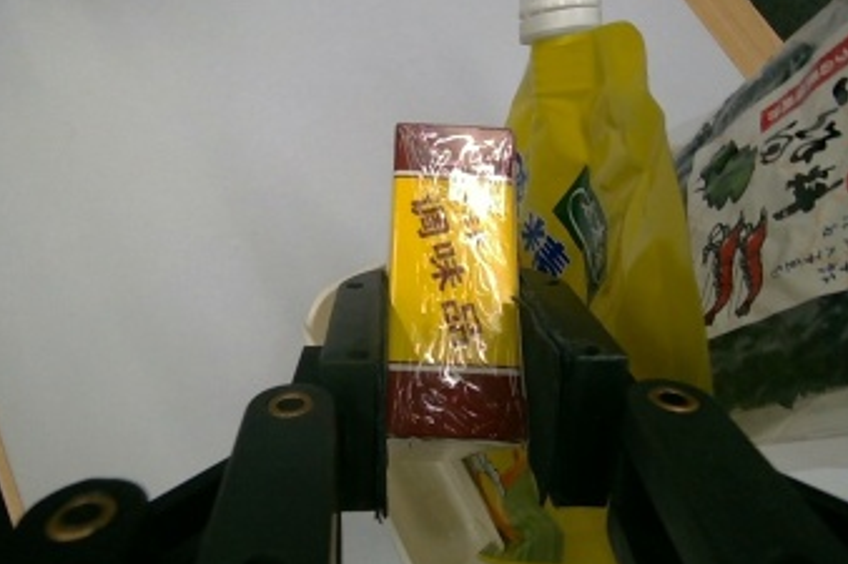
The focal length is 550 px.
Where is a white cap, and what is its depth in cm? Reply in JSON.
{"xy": [575, 1], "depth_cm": 13.1}
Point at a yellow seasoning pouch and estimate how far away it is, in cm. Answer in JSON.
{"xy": [603, 214], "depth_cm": 13.0}
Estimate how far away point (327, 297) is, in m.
0.254
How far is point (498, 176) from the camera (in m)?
0.109
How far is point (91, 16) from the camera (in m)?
0.343
